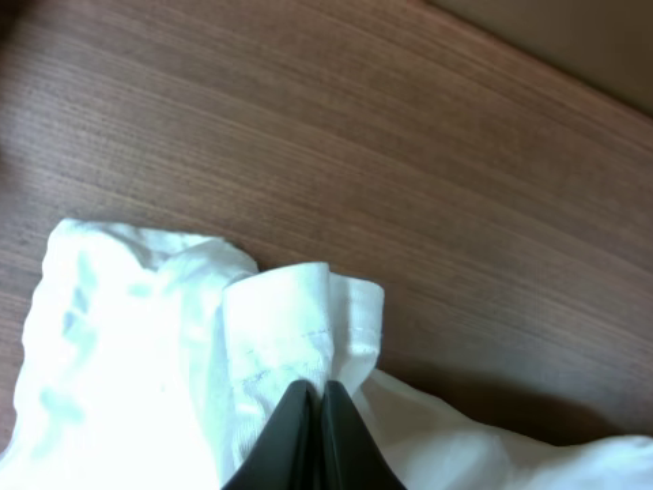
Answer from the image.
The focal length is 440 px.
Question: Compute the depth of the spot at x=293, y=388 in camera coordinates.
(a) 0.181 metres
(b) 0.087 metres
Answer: (b) 0.087 metres

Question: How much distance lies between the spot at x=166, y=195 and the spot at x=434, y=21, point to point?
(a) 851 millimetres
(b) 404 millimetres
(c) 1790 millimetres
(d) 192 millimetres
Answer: (d) 192 millimetres

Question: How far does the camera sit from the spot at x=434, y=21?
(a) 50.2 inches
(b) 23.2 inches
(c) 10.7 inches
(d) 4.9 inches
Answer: (c) 10.7 inches

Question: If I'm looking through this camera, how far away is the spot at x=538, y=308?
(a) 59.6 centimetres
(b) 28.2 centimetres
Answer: (b) 28.2 centimetres

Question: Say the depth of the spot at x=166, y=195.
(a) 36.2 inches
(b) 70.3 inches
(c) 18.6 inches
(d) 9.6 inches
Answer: (d) 9.6 inches

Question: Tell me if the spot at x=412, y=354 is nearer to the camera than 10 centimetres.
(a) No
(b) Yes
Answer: (a) No

